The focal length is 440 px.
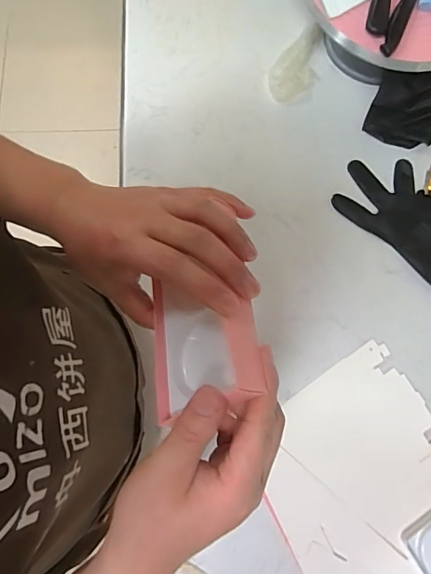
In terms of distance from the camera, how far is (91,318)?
41.3 centimetres

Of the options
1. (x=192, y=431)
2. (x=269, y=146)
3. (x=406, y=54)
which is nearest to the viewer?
(x=192, y=431)

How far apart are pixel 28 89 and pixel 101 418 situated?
175.1 centimetres

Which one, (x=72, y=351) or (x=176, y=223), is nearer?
(x=176, y=223)

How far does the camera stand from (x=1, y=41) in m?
1.745

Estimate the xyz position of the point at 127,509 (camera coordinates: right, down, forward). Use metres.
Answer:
(-0.052, 0.133, 0.285)

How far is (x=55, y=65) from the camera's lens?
172.8cm

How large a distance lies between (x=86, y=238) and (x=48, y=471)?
0.154 meters

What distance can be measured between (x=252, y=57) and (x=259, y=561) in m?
0.735

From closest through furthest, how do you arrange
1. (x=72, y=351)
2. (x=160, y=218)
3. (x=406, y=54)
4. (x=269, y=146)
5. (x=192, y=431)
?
(x=192, y=431), (x=160, y=218), (x=72, y=351), (x=406, y=54), (x=269, y=146)

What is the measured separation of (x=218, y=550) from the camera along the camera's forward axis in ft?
1.977

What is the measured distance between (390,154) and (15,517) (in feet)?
2.163

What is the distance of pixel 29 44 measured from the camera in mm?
1731

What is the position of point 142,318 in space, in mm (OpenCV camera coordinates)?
(-55, 23, 348)

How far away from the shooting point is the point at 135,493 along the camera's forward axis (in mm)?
283

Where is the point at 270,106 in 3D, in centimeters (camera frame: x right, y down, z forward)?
(9.0, -29.3, 68.6)

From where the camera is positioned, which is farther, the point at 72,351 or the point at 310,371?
the point at 310,371

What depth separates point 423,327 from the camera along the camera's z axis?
62.7 centimetres

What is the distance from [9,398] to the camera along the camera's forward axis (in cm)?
28.4

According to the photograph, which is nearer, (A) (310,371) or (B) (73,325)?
(B) (73,325)

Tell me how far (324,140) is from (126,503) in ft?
1.908

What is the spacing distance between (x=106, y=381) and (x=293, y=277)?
34.4 centimetres

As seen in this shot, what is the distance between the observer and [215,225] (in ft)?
0.986
